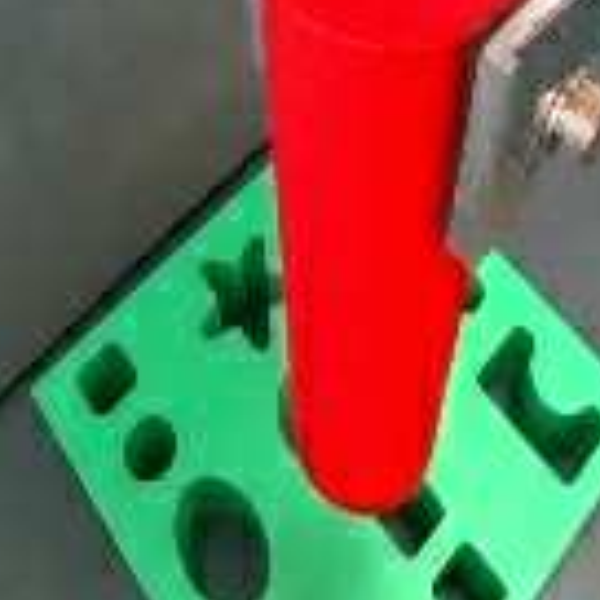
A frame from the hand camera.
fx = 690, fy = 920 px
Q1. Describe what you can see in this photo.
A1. A long red piece with a rounded end is held in front of a green board that has cutouts of different shapes, including a star and an oval. A metal part with a bolt is at the upper right. The surfaces around the board are dark grey.

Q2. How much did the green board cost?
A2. Can't tell from the photo.

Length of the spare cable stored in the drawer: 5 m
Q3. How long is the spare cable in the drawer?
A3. The spare cable is 5 m long.

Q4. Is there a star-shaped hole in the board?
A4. Yes, there is.

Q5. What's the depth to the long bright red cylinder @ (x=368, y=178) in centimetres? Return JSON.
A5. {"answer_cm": 13.2}

